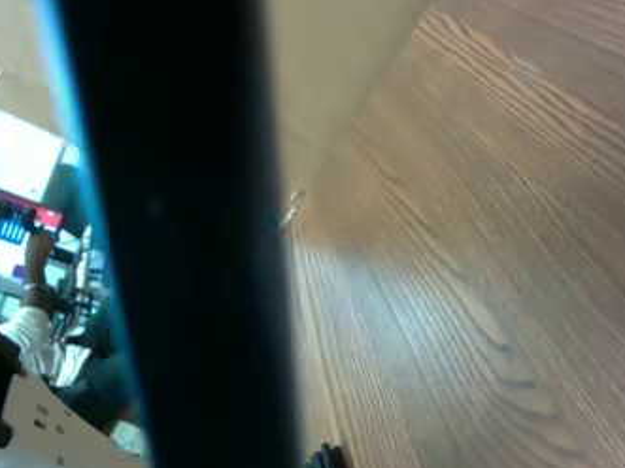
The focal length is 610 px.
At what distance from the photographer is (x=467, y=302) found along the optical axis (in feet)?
1.748

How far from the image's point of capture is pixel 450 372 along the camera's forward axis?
0.516 m

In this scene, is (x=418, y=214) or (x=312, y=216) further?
(x=312, y=216)

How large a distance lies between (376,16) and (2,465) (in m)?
0.682

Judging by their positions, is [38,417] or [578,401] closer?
[38,417]

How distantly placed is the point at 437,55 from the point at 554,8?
16.3 centimetres

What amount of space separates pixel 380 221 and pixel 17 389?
0.461 metres

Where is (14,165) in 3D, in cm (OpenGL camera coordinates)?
(-181.4, 42.5, -355.1)

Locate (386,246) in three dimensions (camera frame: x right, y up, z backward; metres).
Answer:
(0.076, -0.014, -0.669)

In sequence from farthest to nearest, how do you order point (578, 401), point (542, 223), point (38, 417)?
point (542, 223)
point (578, 401)
point (38, 417)

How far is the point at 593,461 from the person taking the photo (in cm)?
38.6

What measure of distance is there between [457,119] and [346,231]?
18.4 cm

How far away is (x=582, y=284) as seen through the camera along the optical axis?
0.447 meters

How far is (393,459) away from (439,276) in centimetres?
16.8

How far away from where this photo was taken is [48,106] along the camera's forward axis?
29.94 inches

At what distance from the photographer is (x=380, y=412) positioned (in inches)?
22.39

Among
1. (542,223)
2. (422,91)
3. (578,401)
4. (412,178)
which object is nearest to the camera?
(578,401)

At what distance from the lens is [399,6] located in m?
0.801

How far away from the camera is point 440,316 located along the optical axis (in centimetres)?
55.3

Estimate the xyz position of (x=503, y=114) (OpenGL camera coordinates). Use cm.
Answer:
(17.0, 10.8, -59.3)

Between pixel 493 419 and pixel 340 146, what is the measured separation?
48.4 centimetres

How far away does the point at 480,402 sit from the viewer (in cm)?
47.7

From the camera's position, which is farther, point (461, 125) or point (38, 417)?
point (461, 125)
